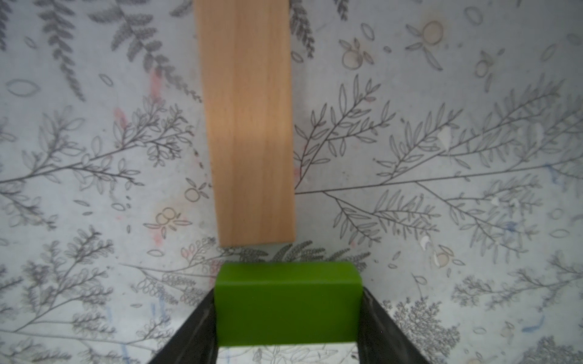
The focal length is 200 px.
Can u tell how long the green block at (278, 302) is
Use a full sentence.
The length of the green block at (278, 302) is about 0.059 m.
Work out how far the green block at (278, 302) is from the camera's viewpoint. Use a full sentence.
The range from the camera to the green block at (278, 302) is 0.082 m.
